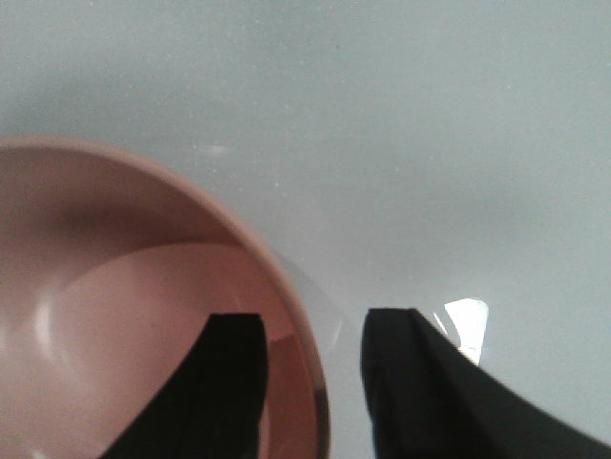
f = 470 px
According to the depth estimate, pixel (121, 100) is six inches from the camera.
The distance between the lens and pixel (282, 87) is six inches.
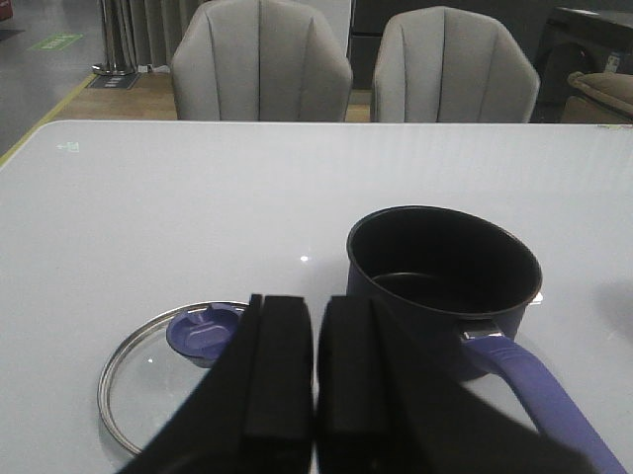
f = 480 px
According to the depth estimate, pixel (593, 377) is seventeen inches from the camera.
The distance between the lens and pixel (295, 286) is twenty inches.
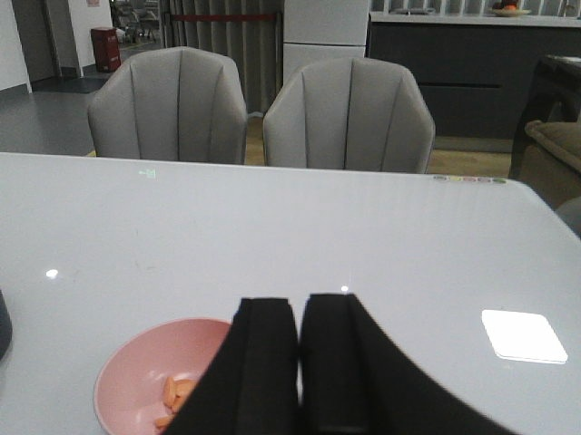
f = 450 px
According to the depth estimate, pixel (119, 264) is twenty-four inches from the camera.
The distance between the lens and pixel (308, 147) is fifty-two inches.
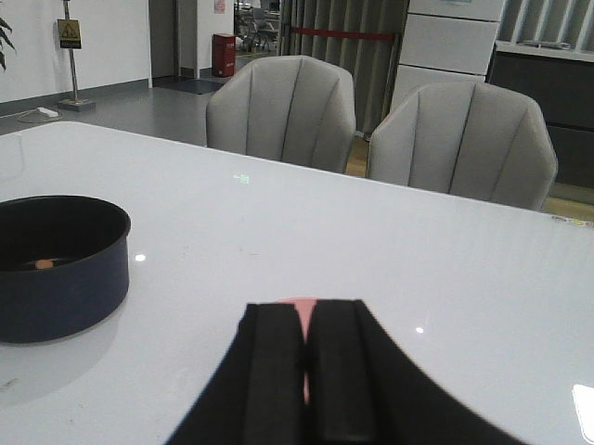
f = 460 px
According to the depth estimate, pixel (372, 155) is fifty inches from the camera.
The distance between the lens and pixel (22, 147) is thirty-seven inches.
